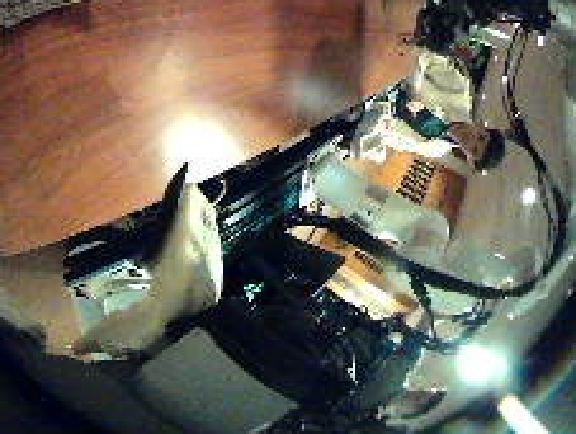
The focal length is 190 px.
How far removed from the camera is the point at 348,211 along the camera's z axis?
1.337 feet

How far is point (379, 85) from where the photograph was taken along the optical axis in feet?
1.017

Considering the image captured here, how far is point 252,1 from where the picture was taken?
0.066 metres

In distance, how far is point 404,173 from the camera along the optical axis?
529.4 centimetres

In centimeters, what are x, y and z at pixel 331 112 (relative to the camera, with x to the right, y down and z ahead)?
(6.2, -13.4, 23.2)

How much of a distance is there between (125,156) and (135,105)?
35 mm

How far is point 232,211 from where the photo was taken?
317 mm

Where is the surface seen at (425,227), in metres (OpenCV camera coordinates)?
(0.246, 0.043, 0.332)

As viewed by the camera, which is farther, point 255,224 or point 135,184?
point 255,224

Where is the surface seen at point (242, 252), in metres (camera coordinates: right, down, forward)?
(-0.097, 0.082, 0.443)

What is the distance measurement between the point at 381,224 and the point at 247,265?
0.287m

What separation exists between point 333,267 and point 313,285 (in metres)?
0.057

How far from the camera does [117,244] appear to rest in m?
0.230

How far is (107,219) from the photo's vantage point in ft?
0.375

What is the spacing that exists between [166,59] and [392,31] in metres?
0.407

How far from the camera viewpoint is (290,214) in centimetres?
49.5

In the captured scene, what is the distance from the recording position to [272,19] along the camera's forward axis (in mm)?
85

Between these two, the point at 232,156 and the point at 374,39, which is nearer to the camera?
the point at 232,156

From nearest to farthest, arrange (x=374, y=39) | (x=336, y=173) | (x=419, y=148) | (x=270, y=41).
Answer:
(x=270, y=41) → (x=374, y=39) → (x=336, y=173) → (x=419, y=148)

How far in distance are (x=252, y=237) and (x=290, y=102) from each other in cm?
31.6

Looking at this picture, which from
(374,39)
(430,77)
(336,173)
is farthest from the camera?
(430,77)

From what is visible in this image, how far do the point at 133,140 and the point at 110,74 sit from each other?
0.043 m

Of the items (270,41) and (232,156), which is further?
(232,156)
